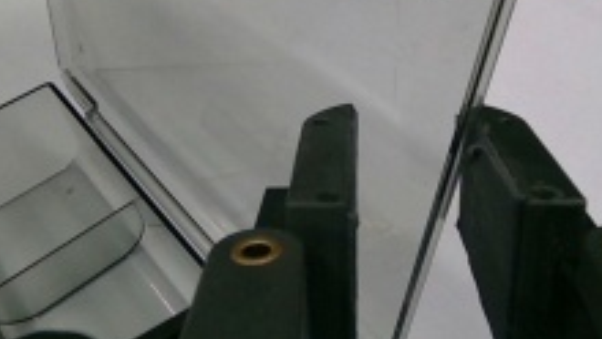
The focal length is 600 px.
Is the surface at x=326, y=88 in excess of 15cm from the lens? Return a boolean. False
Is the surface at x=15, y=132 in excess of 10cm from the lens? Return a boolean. True
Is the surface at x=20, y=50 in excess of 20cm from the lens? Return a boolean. True
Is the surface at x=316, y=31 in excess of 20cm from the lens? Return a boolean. False
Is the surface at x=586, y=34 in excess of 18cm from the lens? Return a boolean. True
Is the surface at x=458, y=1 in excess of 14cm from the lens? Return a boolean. False
